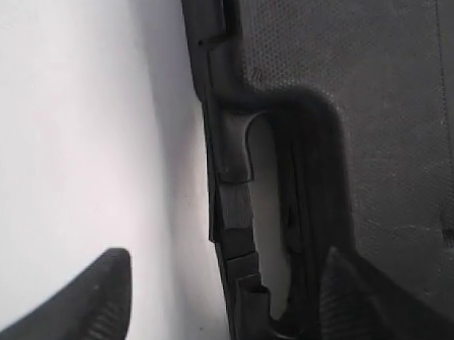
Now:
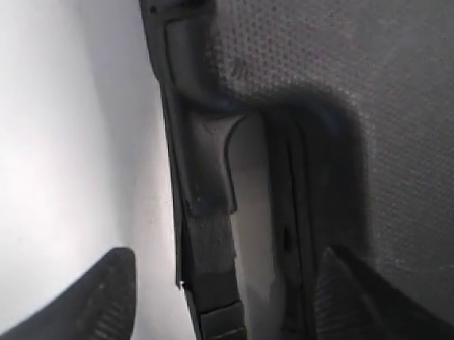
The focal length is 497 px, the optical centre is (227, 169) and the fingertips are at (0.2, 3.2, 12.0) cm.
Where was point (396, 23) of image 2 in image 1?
[360, 50]
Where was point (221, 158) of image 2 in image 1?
[243, 141]
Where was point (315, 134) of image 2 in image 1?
[308, 125]
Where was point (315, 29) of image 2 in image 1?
[305, 51]
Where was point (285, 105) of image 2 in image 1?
[286, 102]
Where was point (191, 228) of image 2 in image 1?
[221, 193]
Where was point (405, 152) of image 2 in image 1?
[371, 137]
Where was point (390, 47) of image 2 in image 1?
[357, 64]
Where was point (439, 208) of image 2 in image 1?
[398, 181]
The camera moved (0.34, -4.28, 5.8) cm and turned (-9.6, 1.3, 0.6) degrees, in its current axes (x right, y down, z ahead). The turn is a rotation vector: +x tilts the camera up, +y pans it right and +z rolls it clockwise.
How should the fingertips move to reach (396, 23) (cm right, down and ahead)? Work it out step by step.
Match in image 1: (360, 50)
Lens distortion: small
Without the rotation = (360, 50) rotated by (9.6, -1.3, -0.6) degrees = (353, -43)
Shift in y = -43 - 23 = -66 px
Pixels from centre = -43 - 169 = -212 px
Depth = (focal length × move down - pixels from centre × move ahead) / shift = (497 × (-4.28) - (-212) × 5.8) / (-66) = (-2127.16 - (-1229.6)) / (-66) = -897.56 / (-66) = 13.6 cm
Right of the camera = (x - centre x) × depth / focal length = (396 - 227) × 13.6 / 497 = 4.6 cm
Down from the camera = (y - centre y) × depth / focal length = (23 - 169) × 13.6 / 497 = -4.0 cm
From the fingertips = (right, down, depth) - fingertips = (4.6, -4.0, 13.6) - (0.2, 3.2, 12.0) = (4.4, -7.2, 1.6) cm
Between the fingers? no
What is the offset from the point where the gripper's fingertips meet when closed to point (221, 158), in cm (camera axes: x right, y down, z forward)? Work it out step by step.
Match in image 1: (243, 141)
Lens distortion: small
Without the rotation = (243, 141) rotated by (9.6, -1.3, -0.6) degrees = (231, 56)
Shift in y = 56 - 158 = -102 px
Pixels from centre = 56 - 169 = -113 px
Depth = (focal length × move down - pixels from centre × move ahead) / shift = (497 × (-4.28) - (-113) × 5.8) / (-102) = (-2127.16 - (-655.4)) / (-102) = -1471.76 / (-102) = 14.4 cm
Right of the camera = (x - centre x) × depth / focal length = (221 - 227) × 14.4 / 497 = -0.2 cm
Down from the camera = (y - centre y) × depth / focal length = (158 - 169) × 14.4 / 497 = -0.3 cm
From the fingertips = (right, down, depth) - fingertips = (-0.2, -0.3, 14.4) - (0.2, 3.2, 12.0) = (-0.4, -3.5, 2.4) cm
Between the fingers? no
